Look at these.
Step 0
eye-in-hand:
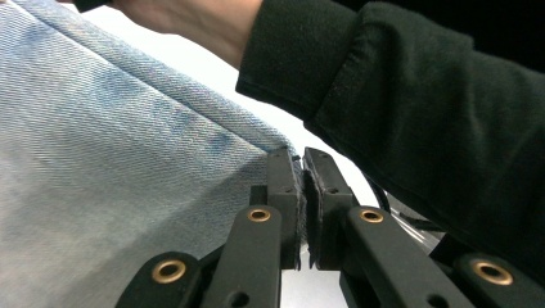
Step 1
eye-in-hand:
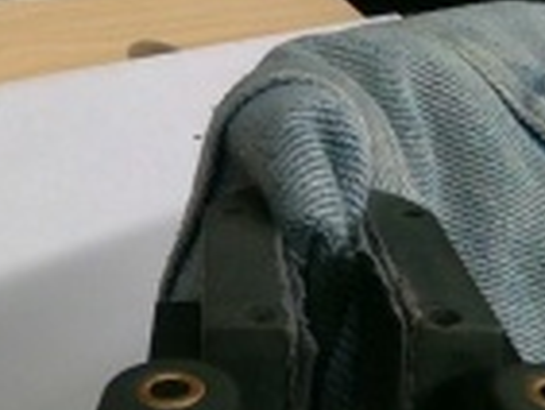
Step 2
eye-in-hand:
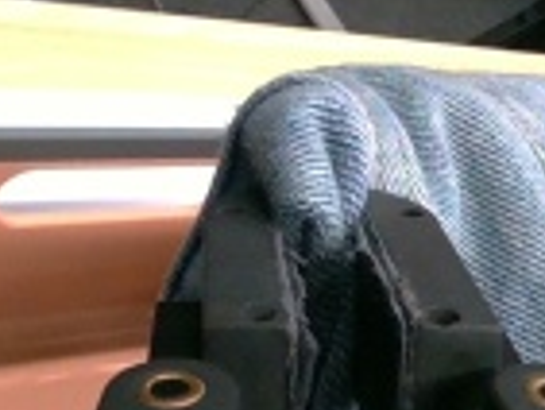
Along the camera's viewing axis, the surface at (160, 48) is 0.484 m out.
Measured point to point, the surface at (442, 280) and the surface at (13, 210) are 0.194 m apart.
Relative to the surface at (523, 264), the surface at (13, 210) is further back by 0.122 m.
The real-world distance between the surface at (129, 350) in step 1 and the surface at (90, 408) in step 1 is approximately 0.036 m.
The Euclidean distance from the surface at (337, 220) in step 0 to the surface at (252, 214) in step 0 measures 0.024 m.
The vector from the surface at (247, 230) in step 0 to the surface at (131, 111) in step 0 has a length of 0.100 m.
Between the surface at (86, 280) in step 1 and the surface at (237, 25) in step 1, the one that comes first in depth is the surface at (86, 280) in step 1.
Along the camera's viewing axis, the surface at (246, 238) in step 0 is 0.063 m out.
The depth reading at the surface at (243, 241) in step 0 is 0.062 m.
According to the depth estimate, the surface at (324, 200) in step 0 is 0.077 m from the camera.
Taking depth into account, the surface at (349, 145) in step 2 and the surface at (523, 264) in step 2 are 0.040 m apart.
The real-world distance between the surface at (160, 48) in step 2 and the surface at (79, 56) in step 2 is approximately 0.055 m.
